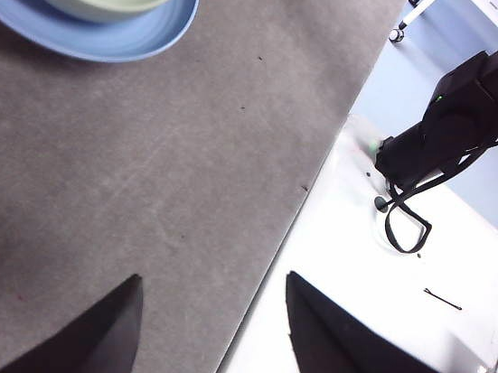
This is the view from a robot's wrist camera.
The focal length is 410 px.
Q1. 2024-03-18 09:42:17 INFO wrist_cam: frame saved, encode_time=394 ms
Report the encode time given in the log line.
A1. 394 ms

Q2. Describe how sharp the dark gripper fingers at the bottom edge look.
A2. Blurry and out of focus

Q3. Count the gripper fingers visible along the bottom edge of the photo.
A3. Two

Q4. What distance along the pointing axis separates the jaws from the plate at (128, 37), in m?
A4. 0.316 metres

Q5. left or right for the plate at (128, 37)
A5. left

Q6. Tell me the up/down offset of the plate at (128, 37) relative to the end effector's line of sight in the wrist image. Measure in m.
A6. up: 0.067 metres

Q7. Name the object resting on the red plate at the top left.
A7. The plate is blue, not red, and a pale bowl-like item rests on it.

